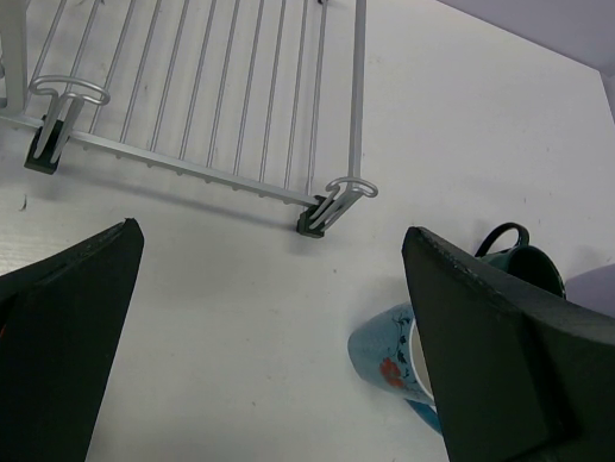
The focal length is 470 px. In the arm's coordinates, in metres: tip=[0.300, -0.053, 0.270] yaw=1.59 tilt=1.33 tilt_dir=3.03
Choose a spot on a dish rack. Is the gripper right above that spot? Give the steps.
Dish rack: at (165, 27)
Spot straight below the gripper: (129, 320)
Gap right in the picture ≈ -0.008 m, after correcting for the viewing angle (in raw pixels, the point is right of the landing spot)
Gap up in the picture ≈ 0.279 m
Picture right, in the arm's axes = (cos(yaw), sin(yaw)) = (cos(1.59), sin(1.59)) = (-0.019, 1.000)
Picture up, in the arm's axes = (-sin(yaw), cos(yaw)) = (-1.000, -0.019)
Move = gap right × picture right + gap up × picture up = -0.008 × (-0.019, 1.000) + 0.279 × (-1.000, -0.019) = (-0.279, -0.013) m
Goal = tip + move = (0.300, -0.053) + (-0.279, -0.013) = (0.021, -0.066) m
Length of the move = √((-0.279)² + (-0.013)²) = 0.279 m
Lined up (within 0.02 m)? 0.279 ≥ 0.02, so no
